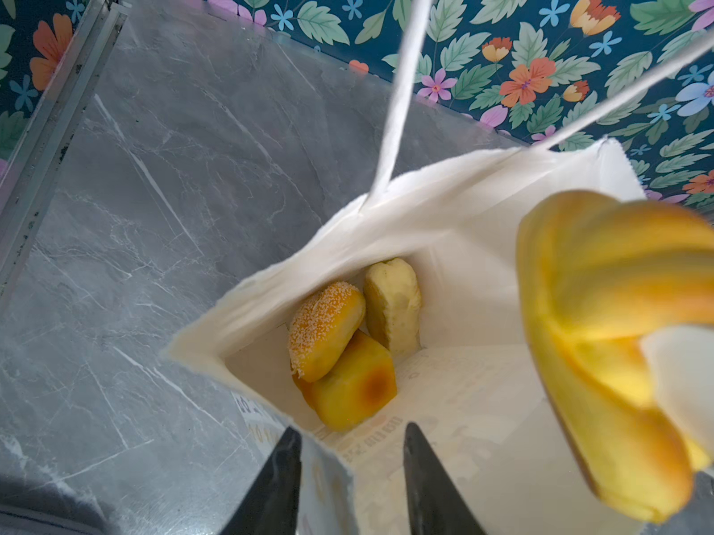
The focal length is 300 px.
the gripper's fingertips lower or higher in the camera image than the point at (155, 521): higher
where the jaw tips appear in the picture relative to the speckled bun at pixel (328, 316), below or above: below
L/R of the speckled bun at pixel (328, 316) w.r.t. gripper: left
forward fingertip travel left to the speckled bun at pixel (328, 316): 14.5 centimeters
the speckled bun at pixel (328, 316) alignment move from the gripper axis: left 1.9 centimeters, then down 5.6 centimeters
